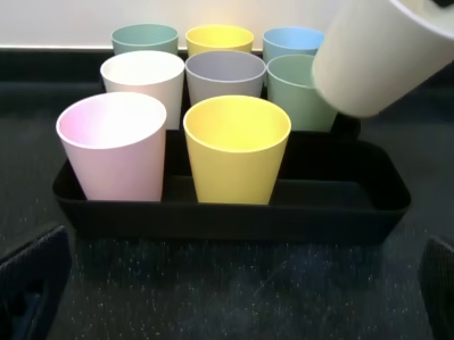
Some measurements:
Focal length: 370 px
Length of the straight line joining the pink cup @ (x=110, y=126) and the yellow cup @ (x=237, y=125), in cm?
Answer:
9.9 centimeters
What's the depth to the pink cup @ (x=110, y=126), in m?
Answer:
0.290 meters
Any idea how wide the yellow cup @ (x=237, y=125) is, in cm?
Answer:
6.3 centimeters
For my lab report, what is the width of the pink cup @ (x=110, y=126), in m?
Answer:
0.066 meters
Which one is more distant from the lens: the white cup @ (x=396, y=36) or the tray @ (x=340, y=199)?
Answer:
the tray
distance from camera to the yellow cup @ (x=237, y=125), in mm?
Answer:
292 millimeters
